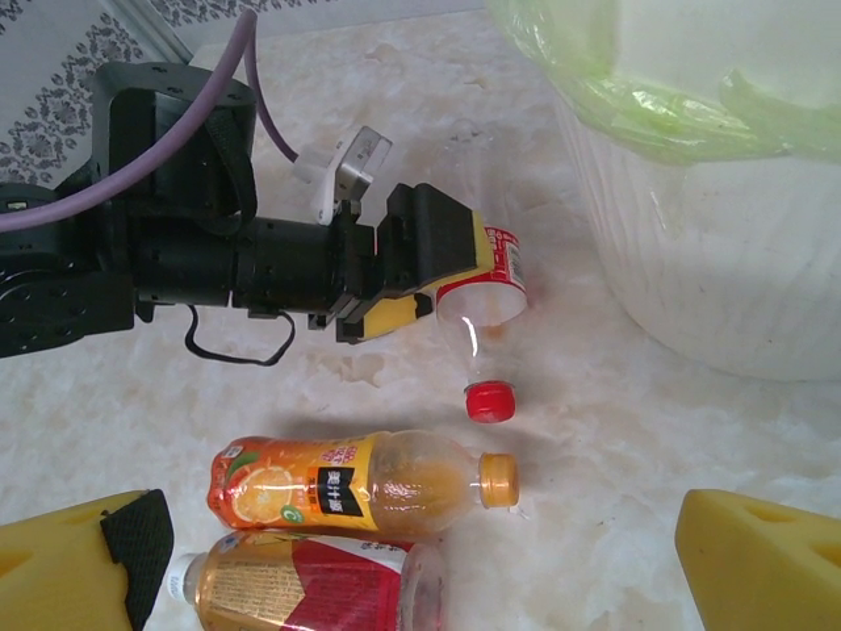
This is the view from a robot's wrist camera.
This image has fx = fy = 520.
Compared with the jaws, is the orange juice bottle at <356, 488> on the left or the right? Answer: left
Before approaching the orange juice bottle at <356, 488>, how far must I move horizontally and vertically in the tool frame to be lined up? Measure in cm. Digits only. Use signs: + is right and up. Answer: [-3.8, -14.8]
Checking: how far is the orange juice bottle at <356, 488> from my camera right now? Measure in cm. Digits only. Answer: 30.4
